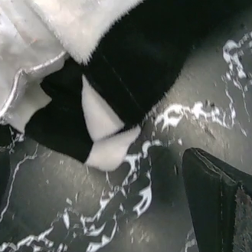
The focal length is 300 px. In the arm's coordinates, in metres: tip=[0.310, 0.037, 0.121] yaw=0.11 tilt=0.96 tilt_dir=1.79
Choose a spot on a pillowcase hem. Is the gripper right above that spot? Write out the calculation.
Pillowcase hem: pixel (119, 33)
Spot straight below the gripper: (116, 148)
Error right in the image ≈ 0.010 m
Error up in the image ≈ 0.065 m
Image right, in the arm's axes = (cos(yaw), sin(yaw)) = (cos(0.11), sin(0.11)) = (0.994, 0.110)
Image up, in the arm's axes = (-sin(yaw), cos(yaw)) = (-0.110, 0.994)
Move = error right × image right + error up × image up = 0.010 × (0.994, 0.110) + 0.065 × (-0.110, 0.994) = (0.003, 0.066) m
Goal = tip + move = (0.310, 0.037) + (0.003, 0.066) = (0.313, 0.103) m
Distance to move = √(0.003² + 0.066²) = 0.066 m
Lined up (within 0.02 m)? 0.066 ≥ 0.02, so no
